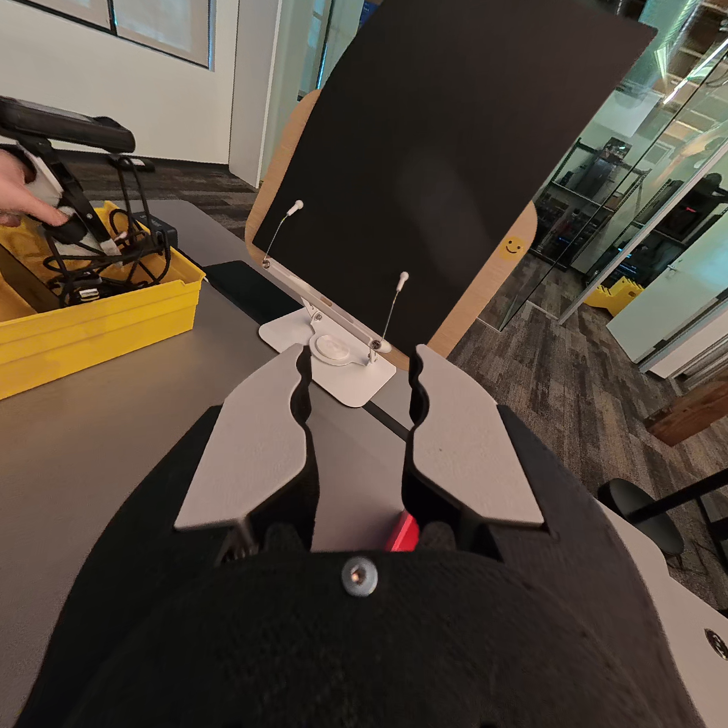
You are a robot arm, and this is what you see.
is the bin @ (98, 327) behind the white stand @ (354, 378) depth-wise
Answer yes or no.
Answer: No.
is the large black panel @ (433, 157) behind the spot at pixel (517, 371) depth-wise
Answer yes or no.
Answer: No.
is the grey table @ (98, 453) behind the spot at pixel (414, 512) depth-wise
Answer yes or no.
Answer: Yes.
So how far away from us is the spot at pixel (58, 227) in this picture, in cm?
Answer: 34.5 centimetres.
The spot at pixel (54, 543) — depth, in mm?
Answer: 254 millimetres.
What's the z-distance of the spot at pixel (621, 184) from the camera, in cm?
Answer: 483.2 centimetres.
